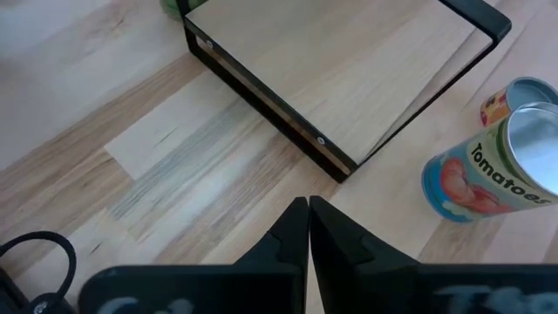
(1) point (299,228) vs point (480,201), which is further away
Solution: point (480,201)
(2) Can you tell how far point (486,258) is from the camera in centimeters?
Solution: around 25 centimeters
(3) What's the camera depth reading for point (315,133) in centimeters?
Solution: around 23 centimeters
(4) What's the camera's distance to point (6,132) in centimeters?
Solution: around 24 centimeters
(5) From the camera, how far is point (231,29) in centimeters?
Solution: around 25 centimeters
